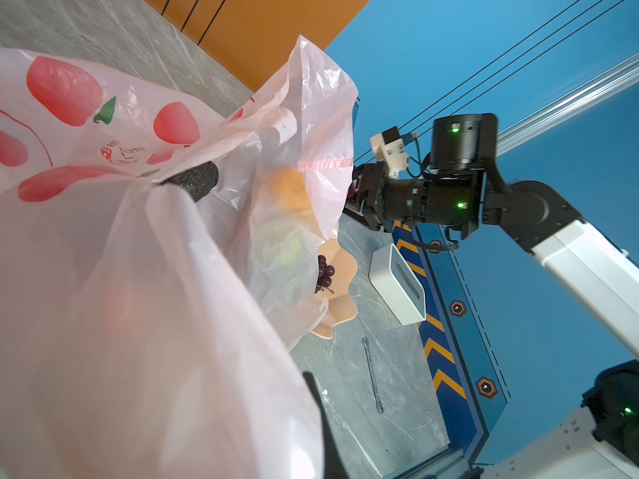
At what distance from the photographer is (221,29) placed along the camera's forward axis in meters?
0.524

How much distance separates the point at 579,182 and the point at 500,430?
2.058ft

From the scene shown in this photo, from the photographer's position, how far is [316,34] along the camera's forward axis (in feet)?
1.837

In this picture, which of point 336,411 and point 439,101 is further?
point 439,101

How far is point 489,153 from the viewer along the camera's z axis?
0.323 metres

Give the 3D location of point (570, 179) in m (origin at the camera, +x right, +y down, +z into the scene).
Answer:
(0.663, -0.149, 0.764)

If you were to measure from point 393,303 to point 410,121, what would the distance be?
48.6cm

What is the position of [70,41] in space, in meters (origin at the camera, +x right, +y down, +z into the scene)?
(-0.318, -0.237, 0.314)

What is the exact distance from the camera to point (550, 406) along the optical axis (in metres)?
0.664

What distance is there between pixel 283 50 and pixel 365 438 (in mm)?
726

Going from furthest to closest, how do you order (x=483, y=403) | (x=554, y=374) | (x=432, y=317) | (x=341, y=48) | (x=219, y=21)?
(x=432, y=317), (x=483, y=403), (x=554, y=374), (x=341, y=48), (x=219, y=21)

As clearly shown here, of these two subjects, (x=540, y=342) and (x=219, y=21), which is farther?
(x=540, y=342)

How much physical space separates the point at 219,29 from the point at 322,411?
2.183 feet

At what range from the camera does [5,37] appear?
10.24 inches

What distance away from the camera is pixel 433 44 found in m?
0.628

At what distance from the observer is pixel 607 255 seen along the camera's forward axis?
0.284m

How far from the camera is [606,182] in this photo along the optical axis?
0.717m

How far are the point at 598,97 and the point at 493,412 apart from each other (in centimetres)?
82.3

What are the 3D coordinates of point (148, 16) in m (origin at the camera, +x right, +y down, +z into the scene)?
(-0.297, -0.361, 0.438)

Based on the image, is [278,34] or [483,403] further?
[483,403]

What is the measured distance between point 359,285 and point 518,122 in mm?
690

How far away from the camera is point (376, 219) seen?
40.0 centimetres

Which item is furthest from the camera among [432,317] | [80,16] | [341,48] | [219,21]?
[432,317]
